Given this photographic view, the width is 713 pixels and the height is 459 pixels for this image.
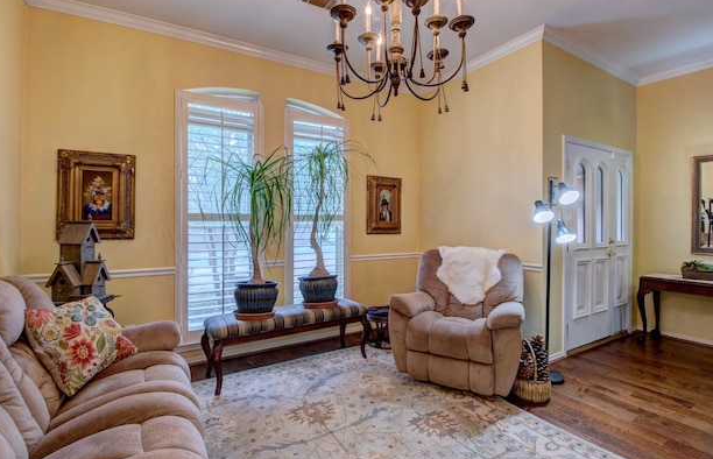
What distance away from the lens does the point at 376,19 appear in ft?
9.82

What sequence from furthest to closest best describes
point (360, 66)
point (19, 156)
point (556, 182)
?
1. point (360, 66)
2. point (556, 182)
3. point (19, 156)

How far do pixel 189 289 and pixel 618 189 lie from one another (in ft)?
15.0

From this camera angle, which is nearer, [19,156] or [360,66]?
[19,156]

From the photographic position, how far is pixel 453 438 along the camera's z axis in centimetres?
211

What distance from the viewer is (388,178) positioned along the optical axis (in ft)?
14.3

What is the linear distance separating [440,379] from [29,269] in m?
3.18

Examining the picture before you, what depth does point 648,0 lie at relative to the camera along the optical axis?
2.71 meters

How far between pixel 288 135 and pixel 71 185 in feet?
6.11

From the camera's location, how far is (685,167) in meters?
3.86

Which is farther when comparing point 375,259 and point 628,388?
point 375,259

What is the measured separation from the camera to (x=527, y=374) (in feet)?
8.47

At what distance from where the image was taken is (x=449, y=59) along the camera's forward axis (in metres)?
3.82

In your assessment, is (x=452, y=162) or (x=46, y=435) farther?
(x=452, y=162)

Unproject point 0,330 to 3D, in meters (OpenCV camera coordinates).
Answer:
(-1.49, 0.42, 1.52)

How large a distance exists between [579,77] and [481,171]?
4.17 feet

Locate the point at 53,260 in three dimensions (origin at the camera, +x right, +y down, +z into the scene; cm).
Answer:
(-233, 24, 278)

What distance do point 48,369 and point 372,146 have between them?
3.43 meters

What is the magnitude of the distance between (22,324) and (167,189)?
1690 mm

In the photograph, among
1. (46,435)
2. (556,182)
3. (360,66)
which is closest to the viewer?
(46,435)

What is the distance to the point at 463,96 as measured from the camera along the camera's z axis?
13.0 ft

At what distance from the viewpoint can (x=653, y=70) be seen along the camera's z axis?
3.94 meters

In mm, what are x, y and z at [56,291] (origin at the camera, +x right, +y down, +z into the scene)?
(-1991, 413, 2403)
